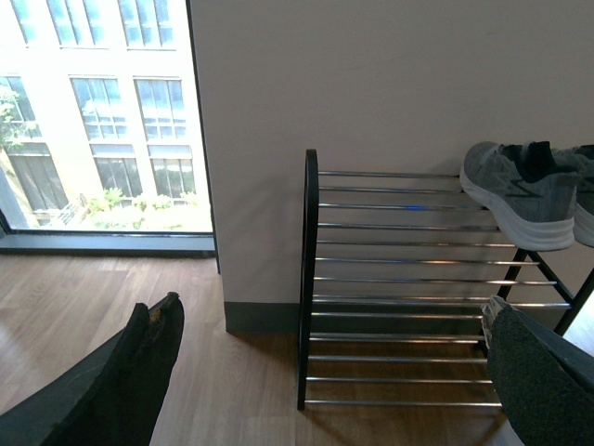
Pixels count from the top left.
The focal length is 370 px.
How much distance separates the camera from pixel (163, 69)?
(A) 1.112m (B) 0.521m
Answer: (A)
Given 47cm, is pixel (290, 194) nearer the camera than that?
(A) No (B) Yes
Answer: (A)
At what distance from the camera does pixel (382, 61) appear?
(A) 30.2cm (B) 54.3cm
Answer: (B)
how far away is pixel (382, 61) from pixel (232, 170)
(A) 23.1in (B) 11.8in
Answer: (B)
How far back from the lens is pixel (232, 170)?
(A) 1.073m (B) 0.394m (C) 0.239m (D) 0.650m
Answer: (D)
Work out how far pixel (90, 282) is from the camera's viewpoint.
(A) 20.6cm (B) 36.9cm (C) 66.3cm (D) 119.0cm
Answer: (D)
